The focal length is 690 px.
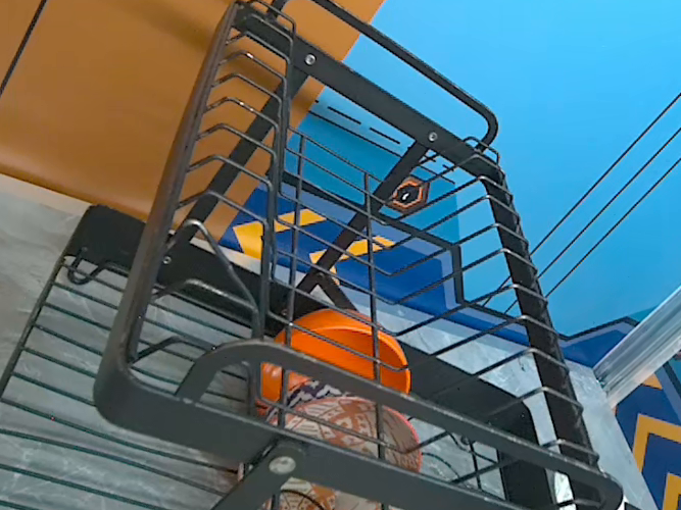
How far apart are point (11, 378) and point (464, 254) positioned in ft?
1.439

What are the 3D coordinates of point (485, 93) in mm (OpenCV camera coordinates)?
(136, -141, 613)

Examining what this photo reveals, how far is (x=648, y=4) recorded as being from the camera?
0.565 m

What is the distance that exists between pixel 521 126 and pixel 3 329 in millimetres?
443

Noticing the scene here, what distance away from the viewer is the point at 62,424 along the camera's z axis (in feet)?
1.552

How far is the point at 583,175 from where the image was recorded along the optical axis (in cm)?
70.3

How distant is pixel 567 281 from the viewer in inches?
32.37

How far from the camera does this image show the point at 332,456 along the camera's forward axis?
231 millimetres

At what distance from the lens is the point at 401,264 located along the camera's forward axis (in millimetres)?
749

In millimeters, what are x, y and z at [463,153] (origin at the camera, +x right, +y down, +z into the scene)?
(87, -67, 463)

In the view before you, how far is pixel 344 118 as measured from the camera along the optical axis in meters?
0.613

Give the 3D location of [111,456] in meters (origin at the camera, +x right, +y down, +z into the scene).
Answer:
(-0.130, 0.110, 0.465)

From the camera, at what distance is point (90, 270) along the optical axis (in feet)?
1.809

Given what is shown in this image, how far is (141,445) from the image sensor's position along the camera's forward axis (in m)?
0.491
